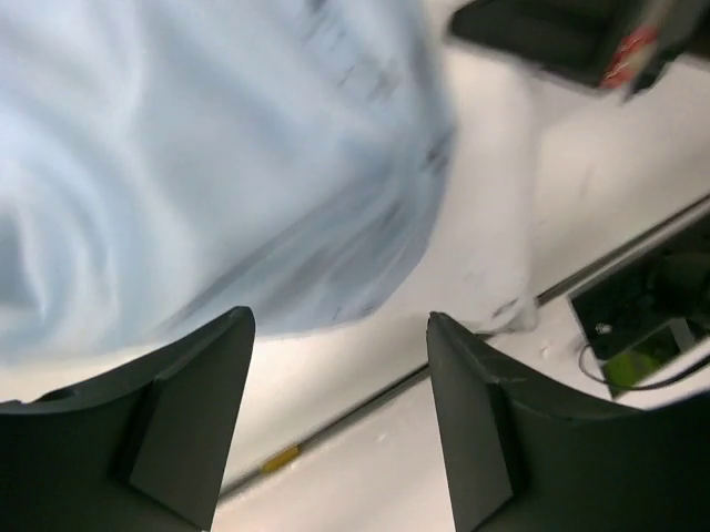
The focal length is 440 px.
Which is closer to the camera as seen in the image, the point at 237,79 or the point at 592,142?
the point at 237,79

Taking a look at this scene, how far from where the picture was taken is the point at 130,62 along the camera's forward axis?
16.6 centimetres

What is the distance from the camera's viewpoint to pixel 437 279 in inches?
9.78

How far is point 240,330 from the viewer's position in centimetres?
13.2

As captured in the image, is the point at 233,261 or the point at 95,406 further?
the point at 233,261

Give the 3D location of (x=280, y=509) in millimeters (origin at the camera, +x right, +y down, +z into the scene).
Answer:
(-68, 218, 394)

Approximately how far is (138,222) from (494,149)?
17.5 centimetres

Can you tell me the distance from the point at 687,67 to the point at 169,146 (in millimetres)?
460

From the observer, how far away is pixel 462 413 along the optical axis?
9.9cm

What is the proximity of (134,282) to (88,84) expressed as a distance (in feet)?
0.270

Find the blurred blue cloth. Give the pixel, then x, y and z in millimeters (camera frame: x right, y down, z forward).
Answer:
[200,143], at (-63, -52, 177)

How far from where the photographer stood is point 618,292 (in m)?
0.406

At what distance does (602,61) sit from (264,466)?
1.255ft

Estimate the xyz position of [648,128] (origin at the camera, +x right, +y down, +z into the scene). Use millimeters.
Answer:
(271, -132, 399)

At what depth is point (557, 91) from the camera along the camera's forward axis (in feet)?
1.251

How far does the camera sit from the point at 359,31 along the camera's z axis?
0.601 ft

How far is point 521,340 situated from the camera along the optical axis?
0.407m

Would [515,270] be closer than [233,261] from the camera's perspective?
No
